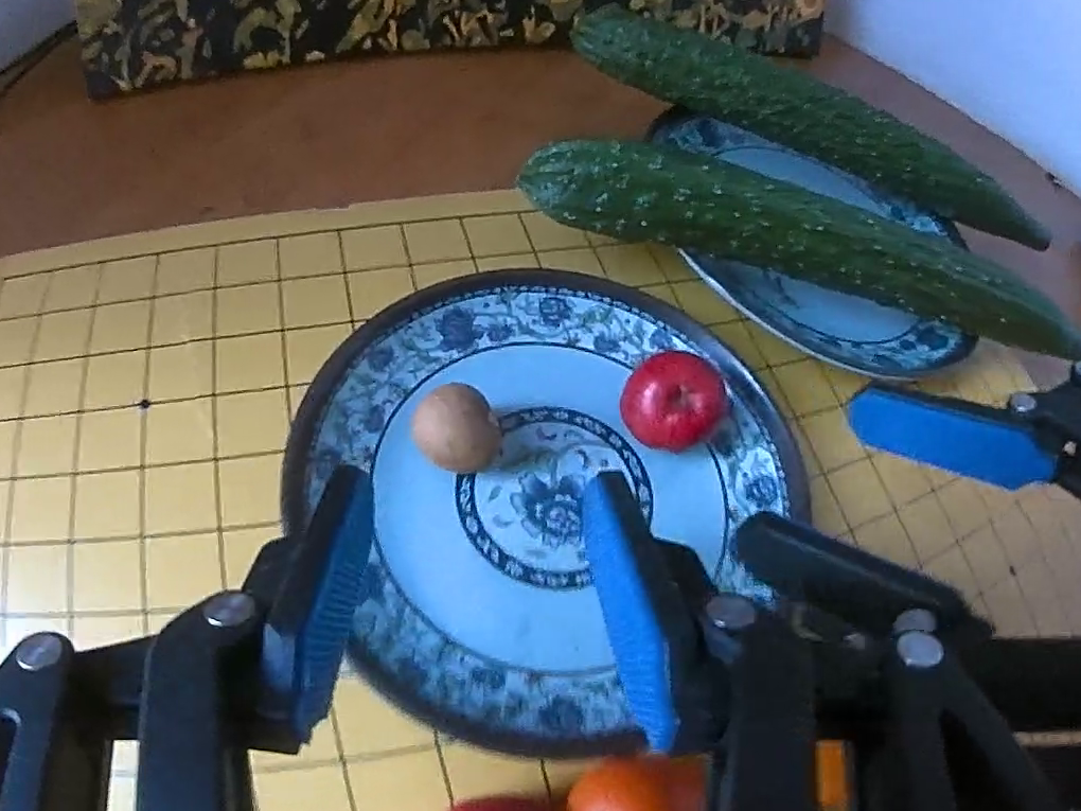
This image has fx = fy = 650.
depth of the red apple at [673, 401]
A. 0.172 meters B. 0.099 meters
A. 0.172 meters
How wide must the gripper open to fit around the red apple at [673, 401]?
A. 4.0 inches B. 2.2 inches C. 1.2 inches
C. 1.2 inches
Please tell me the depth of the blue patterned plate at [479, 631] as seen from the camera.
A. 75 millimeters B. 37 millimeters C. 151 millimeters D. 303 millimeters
C. 151 millimeters
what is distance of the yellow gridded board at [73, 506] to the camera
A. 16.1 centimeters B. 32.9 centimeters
A. 16.1 centimeters
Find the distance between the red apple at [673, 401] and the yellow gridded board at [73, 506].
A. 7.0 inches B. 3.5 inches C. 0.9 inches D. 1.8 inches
A. 7.0 inches
